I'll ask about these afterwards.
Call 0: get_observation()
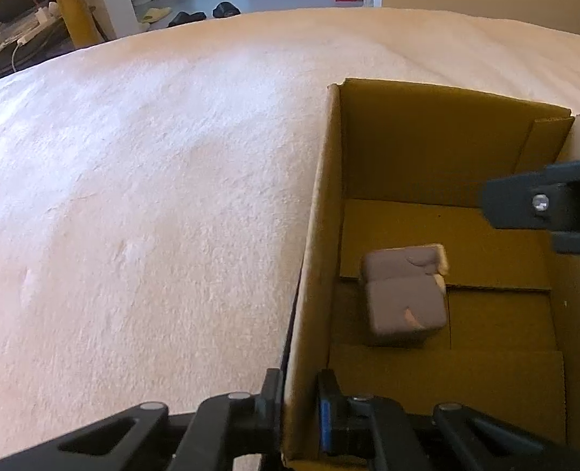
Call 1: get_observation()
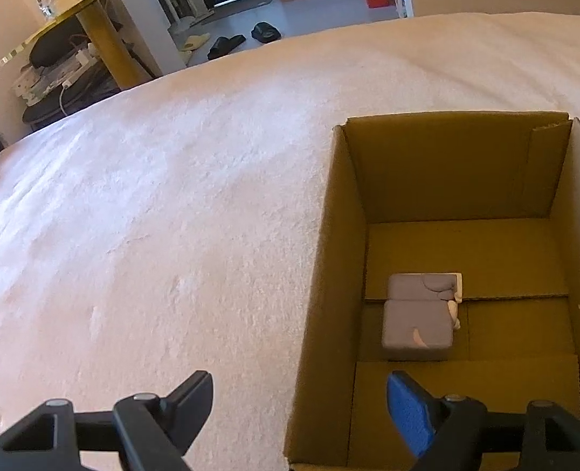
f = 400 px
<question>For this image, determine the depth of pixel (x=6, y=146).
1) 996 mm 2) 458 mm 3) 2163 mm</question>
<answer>1)</answer>
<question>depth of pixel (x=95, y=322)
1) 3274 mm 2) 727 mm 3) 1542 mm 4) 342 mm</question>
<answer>4)</answer>
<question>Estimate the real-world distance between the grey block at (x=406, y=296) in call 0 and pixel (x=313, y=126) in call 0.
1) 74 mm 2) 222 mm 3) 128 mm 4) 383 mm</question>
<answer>2)</answer>
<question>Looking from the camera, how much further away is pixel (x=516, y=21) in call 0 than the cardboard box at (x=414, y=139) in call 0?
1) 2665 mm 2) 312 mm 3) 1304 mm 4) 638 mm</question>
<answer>2)</answer>
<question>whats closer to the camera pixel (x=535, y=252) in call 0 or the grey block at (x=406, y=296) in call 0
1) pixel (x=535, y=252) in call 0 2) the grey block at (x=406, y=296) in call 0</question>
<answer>2)</answer>
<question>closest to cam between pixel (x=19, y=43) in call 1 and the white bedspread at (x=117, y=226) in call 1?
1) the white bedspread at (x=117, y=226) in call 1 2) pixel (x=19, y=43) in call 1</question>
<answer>1)</answer>
